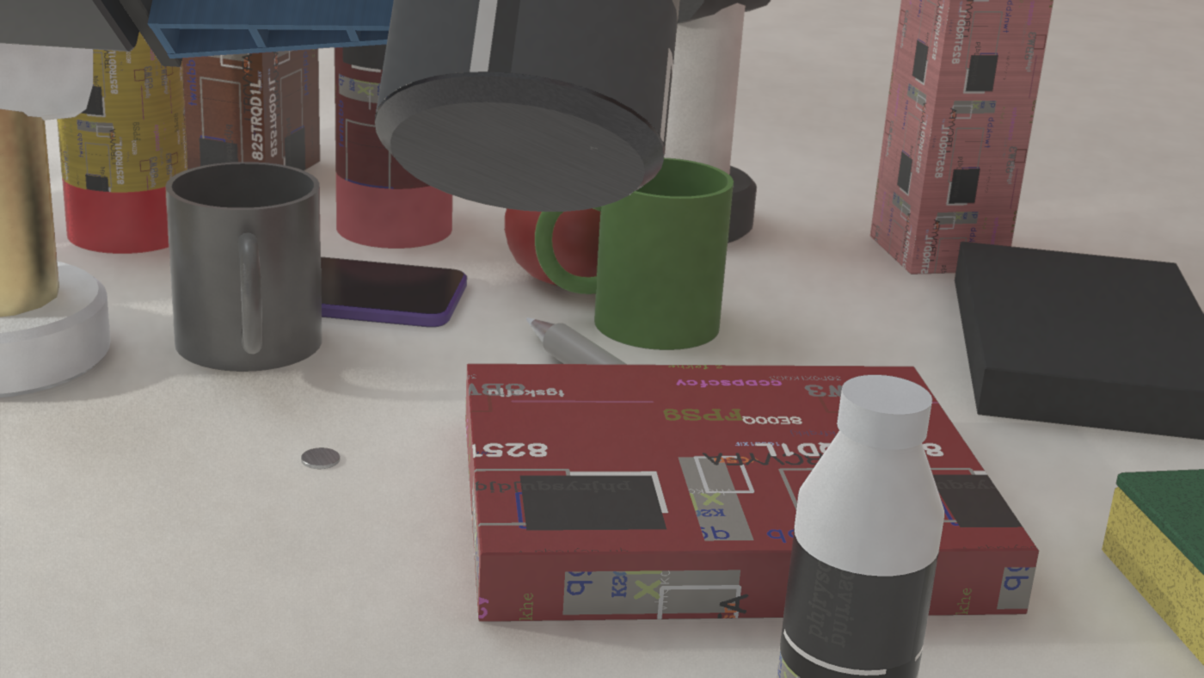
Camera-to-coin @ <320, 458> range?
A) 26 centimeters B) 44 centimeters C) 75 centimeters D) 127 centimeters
C
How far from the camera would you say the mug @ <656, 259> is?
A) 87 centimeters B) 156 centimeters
A
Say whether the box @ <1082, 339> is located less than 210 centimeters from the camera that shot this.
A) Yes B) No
A
